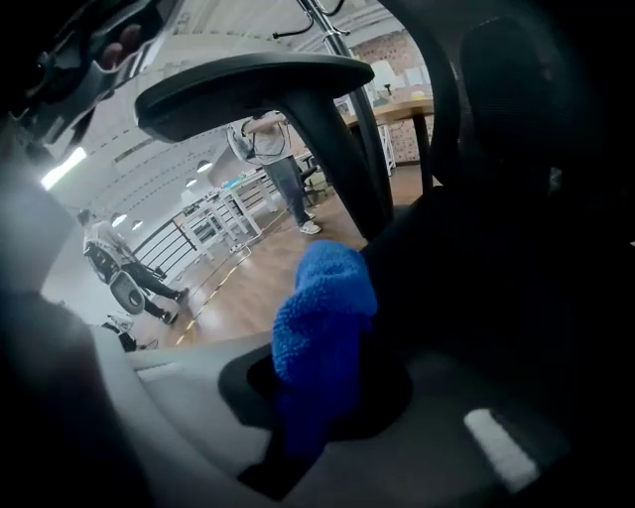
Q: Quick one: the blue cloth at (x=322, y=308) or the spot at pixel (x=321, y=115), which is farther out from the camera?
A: spot at pixel (x=321, y=115)
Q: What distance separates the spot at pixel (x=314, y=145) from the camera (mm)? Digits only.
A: 135
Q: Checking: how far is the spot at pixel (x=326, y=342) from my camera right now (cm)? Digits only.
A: 6.5
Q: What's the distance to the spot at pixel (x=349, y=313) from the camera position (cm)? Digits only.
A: 6.9
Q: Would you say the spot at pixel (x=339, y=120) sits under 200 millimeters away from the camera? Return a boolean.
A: true
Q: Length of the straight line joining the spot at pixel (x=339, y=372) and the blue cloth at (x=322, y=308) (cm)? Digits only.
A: 3.7
